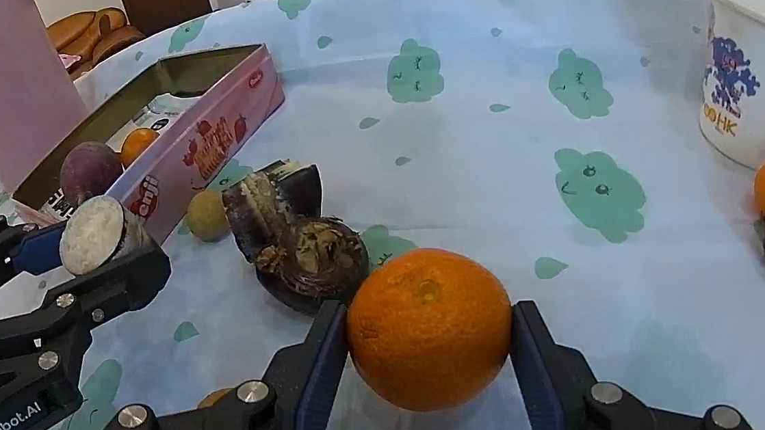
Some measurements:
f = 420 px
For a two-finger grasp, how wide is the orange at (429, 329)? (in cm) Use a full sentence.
Measured across, the orange at (429, 329) comes to 4.4 cm.
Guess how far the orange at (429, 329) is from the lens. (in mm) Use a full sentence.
The camera sees the orange at (429, 329) at a depth of 100 mm.
